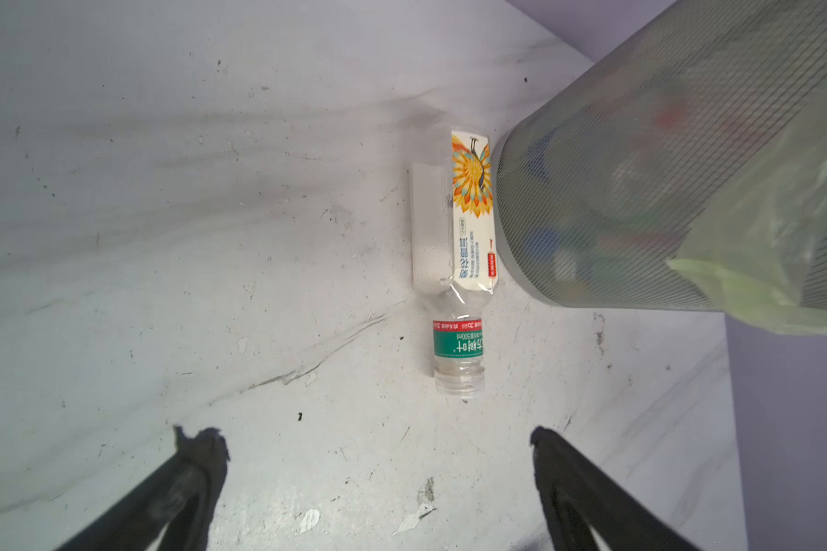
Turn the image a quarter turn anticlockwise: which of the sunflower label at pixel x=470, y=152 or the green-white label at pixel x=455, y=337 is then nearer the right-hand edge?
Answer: the green-white label
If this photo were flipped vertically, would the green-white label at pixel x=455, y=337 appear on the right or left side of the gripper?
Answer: right
